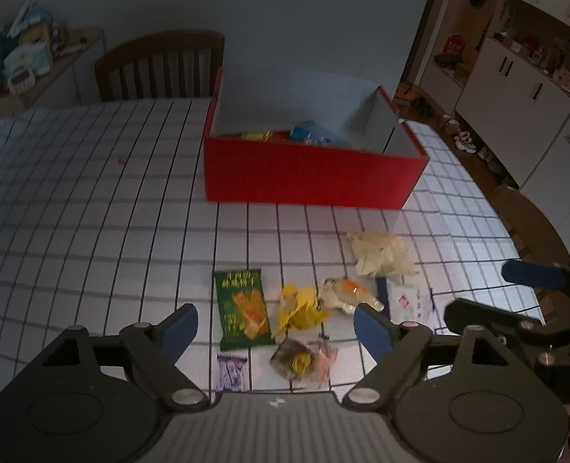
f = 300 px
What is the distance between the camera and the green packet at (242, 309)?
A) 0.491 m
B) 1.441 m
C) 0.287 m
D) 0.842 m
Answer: C) 0.287 m
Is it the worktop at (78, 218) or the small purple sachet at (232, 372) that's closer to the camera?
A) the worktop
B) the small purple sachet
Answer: B) the small purple sachet
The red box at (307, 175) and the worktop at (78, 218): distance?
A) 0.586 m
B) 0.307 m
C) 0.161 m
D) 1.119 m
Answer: B) 0.307 m
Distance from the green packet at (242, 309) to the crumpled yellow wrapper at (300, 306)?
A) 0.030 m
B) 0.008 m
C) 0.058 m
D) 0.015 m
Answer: C) 0.058 m
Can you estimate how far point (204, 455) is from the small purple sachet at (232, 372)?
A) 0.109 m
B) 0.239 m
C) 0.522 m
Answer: B) 0.239 m
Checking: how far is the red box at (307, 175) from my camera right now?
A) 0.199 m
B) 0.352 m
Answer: B) 0.352 m
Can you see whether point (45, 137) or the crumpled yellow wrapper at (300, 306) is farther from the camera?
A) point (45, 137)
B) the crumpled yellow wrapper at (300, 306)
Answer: A) point (45, 137)
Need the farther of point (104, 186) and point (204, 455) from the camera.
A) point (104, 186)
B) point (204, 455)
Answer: A) point (104, 186)
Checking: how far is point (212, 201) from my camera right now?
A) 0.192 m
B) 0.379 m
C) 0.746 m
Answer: B) 0.379 m
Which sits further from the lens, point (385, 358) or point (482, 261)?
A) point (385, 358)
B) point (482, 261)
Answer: B) point (482, 261)
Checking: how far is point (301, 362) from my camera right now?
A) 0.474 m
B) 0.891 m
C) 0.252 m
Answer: C) 0.252 m
